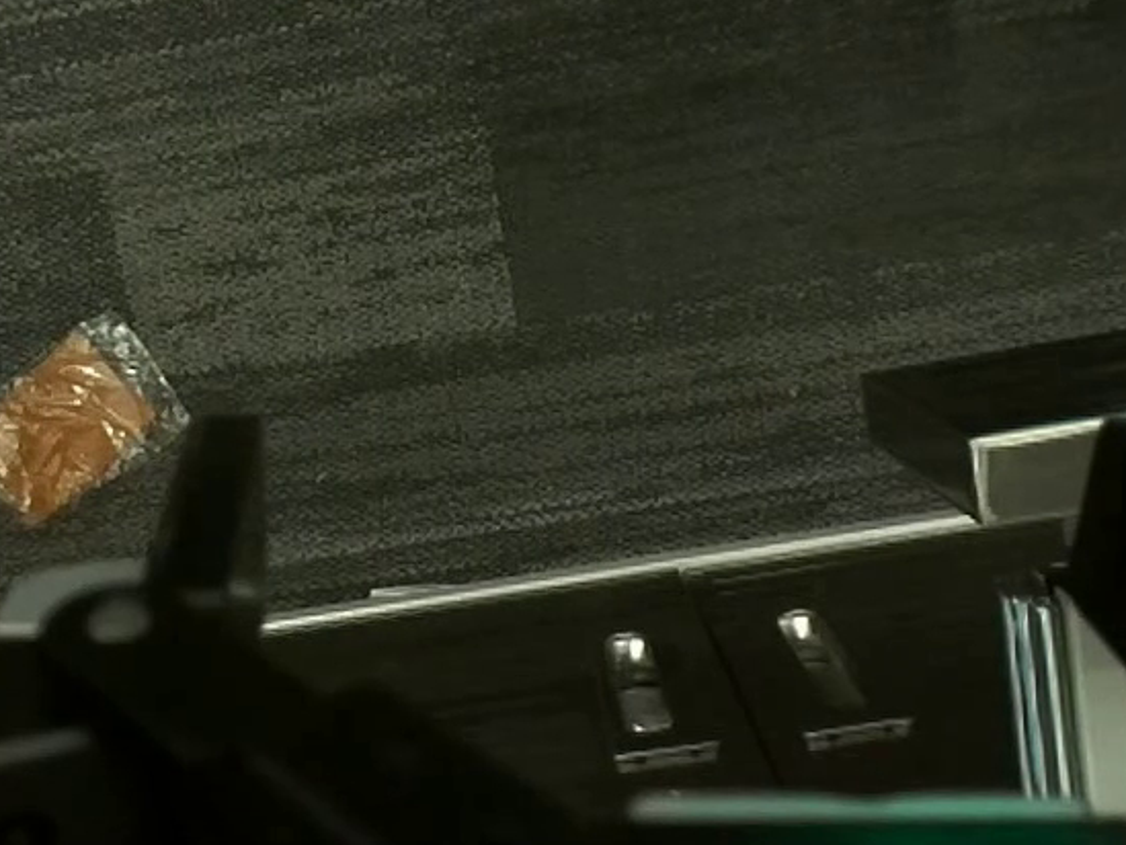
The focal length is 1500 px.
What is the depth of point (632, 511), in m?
1.220
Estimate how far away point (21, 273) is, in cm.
122.9
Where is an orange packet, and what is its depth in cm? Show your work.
Position in the image: (62, 427)
Endpoints: (31, 366), (104, 483)
Apparent size = sqrt((104 - 31)^2 + (483 - 366)^2) = 138 px
Real size: about 11.4 cm
Depth = focal length * real size / apparent size = 1500 * 11.4 / 138 = 123.9 cm
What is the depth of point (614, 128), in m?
1.172
